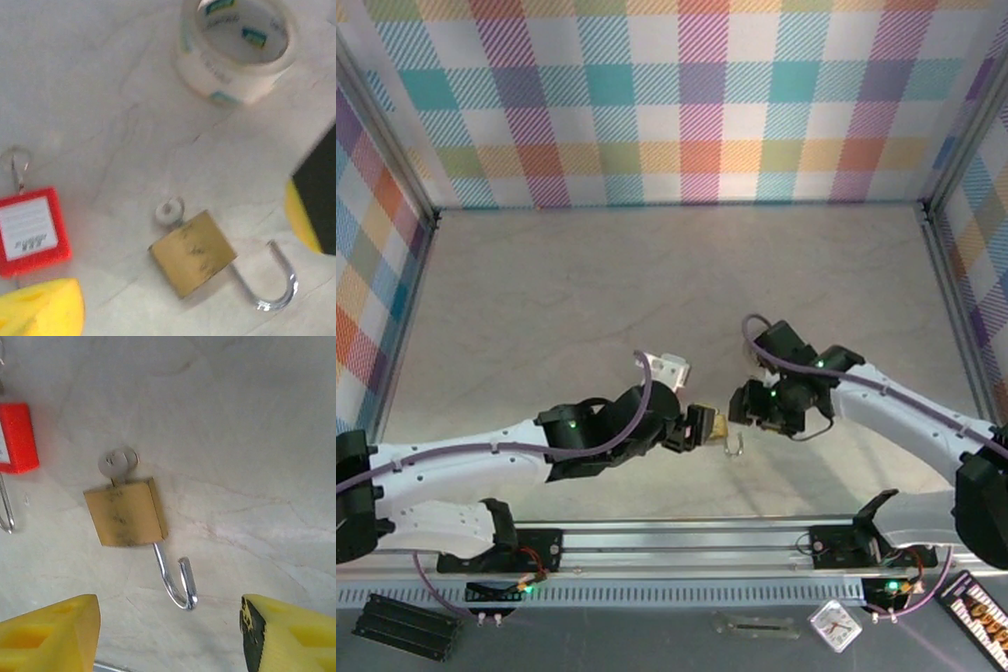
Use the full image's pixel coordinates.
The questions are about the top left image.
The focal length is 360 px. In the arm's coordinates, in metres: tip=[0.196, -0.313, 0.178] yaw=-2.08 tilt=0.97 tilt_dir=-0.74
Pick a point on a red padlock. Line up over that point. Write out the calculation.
Red padlock: at (27, 229)
Going straight down, the gripper lands at: (137, 326)
Offset right in the picture ≈ -0.070 m
Offset up in the picture ≈ 0.050 m
Picture right, in the arm's axes = (cos(yaw), sin(yaw)) = (cos(-2.08), sin(-2.08)) = (-0.487, -0.873)
Picture up, in the arm's axes = (-sin(yaw), cos(yaw)) = (0.873, -0.487)
Move = offset right * picture right + offset up * picture up = -0.070 * (-0.487, -0.873) + 0.050 * (0.873, -0.487) = (0.078, 0.037) m
New position = tip + move = (0.196, -0.313) + (0.078, 0.037) = (0.274, -0.276) m
Length of the move = sqrt(0.078^2 + 0.037^2) = 0.086 m
Lined up already (within 0.02 m)? 0.086 >= 0.02, so no
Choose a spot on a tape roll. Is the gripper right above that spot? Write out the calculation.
Tape roll: at (237, 36)
Going straight down, the gripper lands at: (137, 326)
Offset right in the picture ≈ 0.070 m
Offset up in the picture ≈ 0.252 m
Picture right, in the arm's axes = (cos(yaw), sin(yaw)) = (cos(-2.08), sin(-2.08)) = (-0.487, -0.873)
Picture up, in the arm's axes = (-sin(yaw), cos(yaw)) = (0.873, -0.487)
Move = offset right * picture right + offset up * picture up = 0.070 * (-0.487, -0.873) + 0.252 * (0.873, -0.487) = (0.186, -0.184) m
New position = tip + move = (0.196, -0.313) + (0.186, -0.184) = (0.382, -0.497) m
Length of the move = sqrt(0.186^2 + (-0.184)^2) = 0.262 m
Lined up (within 0.02 m)? 0.262 >= 0.02, so no
